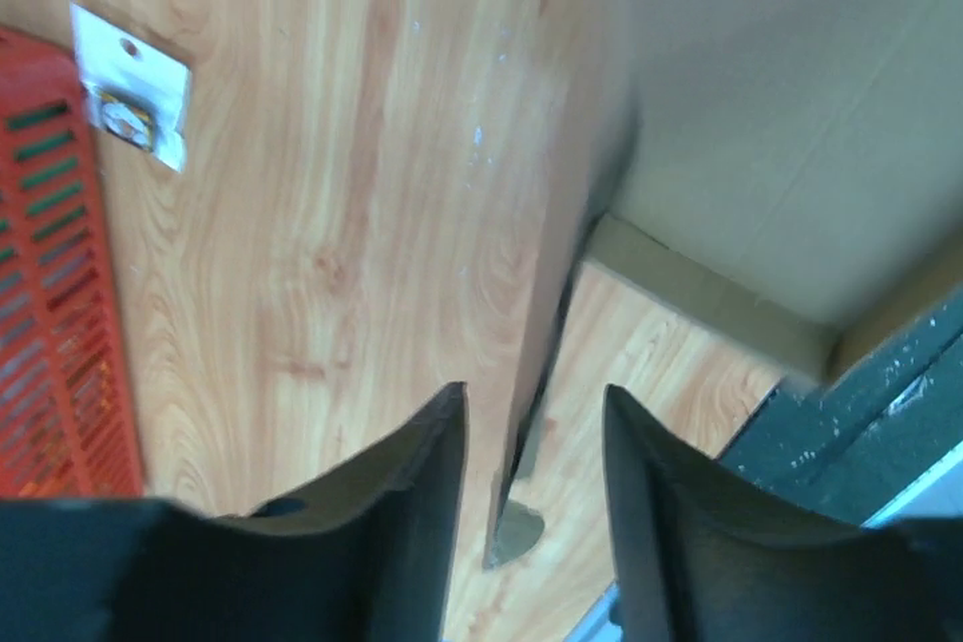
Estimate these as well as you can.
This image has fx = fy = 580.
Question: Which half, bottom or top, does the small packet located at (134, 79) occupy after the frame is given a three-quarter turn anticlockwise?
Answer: top

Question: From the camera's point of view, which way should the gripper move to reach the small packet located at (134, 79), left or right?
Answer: left

